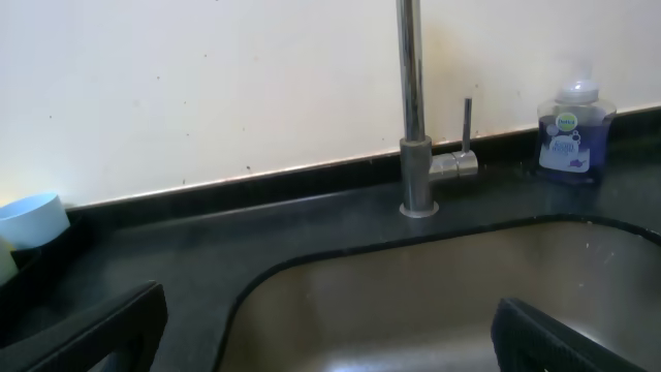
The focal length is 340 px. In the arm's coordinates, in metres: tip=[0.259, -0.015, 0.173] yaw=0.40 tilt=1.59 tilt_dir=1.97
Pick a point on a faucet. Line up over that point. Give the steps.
Faucet: pixel (426, 168)
Going straight down, the gripper lands: below the image
Gap right in the image ≈ 0.089 m
Gap up in the image ≈ 0.306 m
Image right, in the arm's axes = (cos(yaw), sin(yaw)) = (cos(0.40), sin(0.40)) = (0.921, 0.389)
Image up, in the arm's axes = (-sin(yaw), cos(yaw)) = (-0.389, 0.921)
Move = gap right · image right + gap up · image up = 0.089 · (0.921, 0.389) + 0.306 · (-0.389, 0.921) = (-0.037, 0.316) m
Target = tip + move = (0.259, -0.015) + (-0.037, 0.316) = (0.222, 0.301) m
Length of the move = √((-0.037)² + 0.316²) = 0.318 m
Lined up to begin with (within 0.02 m)? 0.318 ≥ 0.02, so no
